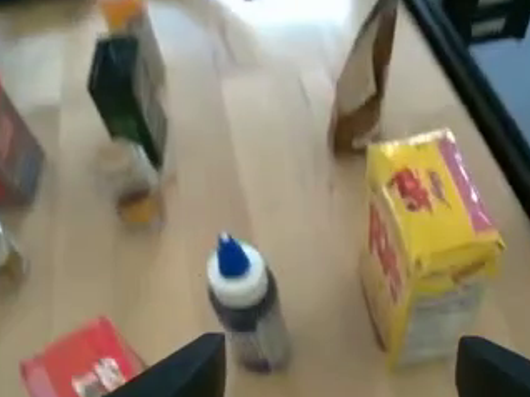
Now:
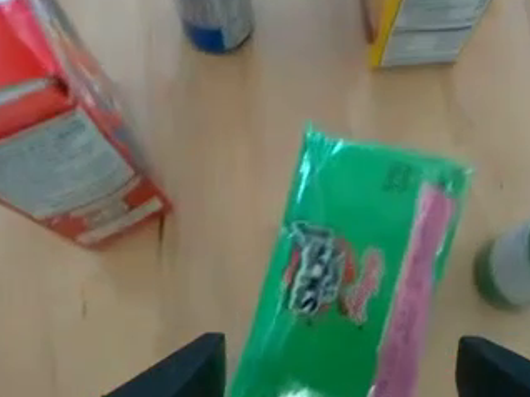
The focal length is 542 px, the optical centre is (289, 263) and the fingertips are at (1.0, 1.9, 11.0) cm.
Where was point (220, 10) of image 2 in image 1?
[266, 350]
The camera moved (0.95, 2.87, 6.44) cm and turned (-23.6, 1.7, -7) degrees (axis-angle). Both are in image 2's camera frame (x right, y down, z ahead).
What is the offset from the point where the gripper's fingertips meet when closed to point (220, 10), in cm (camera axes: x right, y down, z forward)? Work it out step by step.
Same point in image 1: (266, 350)
Lens distortion: small
Corrected for the turn = (266, 350) rotated by (23.6, -1.7, 7) degrees = (252, 119)
Shift in y = 119 − 10 = 109 px
Pixels from centre = 119 − 263 = -144 px
Depth = (focal length × move down − pixels from centre × move ahead) / shift = (542 × 2.87 − (-144) × 6.44) / 109 = (1555.54 − (-927.36)) / 109 = 2482.9 / 109 = 22.8 cm
Right of the camera = (x − centre x) × depth / focal length = (220 − 289) × 22.8 / 542 = -2.9 cm
Down from the camera = (y − centre y) × depth / focal length = (10 − 263) × 22.8 / 542 = -10.6 cm
Offset = (right, down, depth) − fingertips = (-2.9, -10.6, 22.8) − (1.0, 1.9, 11.0) = (-3.9, -12.5, 11.8) cm
Between the fingers? no
